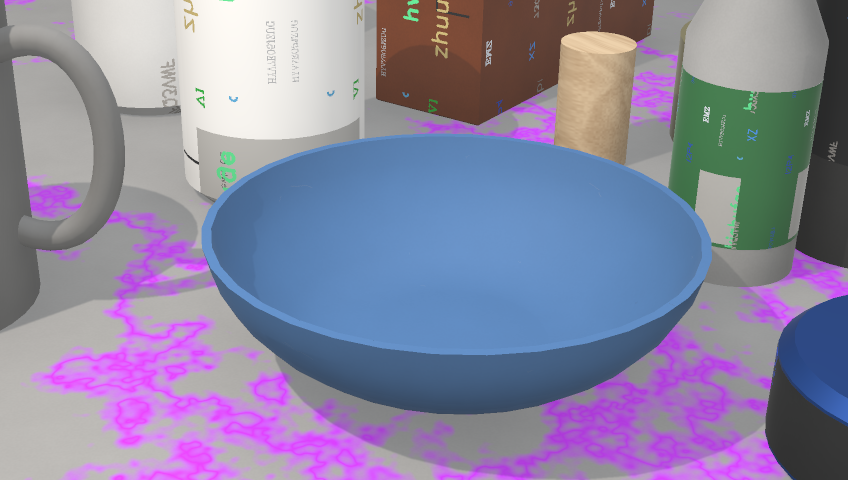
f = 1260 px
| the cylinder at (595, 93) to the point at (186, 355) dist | 22.1 cm. |
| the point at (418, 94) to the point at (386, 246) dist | 17.5 cm. |
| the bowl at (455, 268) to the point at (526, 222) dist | 3.1 cm. |
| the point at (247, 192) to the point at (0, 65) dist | 8.8 cm. |
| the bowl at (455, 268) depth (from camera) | 45.4 cm. |
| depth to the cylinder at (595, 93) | 53.7 cm. |
